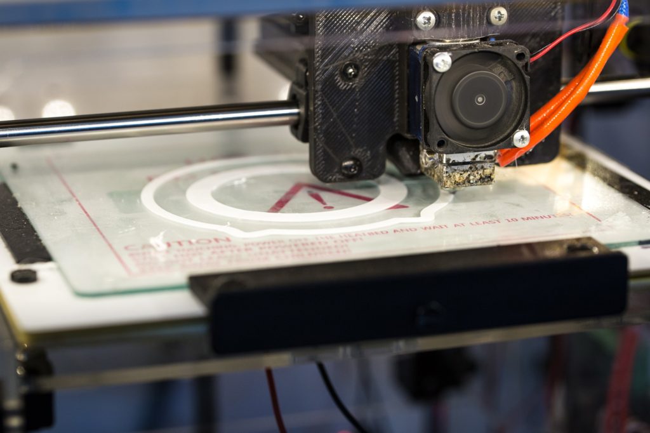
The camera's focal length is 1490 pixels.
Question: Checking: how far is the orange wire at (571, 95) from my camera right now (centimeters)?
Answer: 42.6 centimeters

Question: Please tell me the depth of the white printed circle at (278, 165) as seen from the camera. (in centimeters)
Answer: 47.2 centimeters

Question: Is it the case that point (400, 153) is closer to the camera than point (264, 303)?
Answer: no

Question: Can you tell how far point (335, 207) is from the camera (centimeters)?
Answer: 43.0 centimeters

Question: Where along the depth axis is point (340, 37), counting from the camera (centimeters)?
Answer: 42.1 centimeters

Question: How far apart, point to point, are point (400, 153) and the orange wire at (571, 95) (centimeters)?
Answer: 5.5 centimeters

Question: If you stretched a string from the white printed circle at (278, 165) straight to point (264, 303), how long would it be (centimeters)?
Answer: 11.6 centimeters

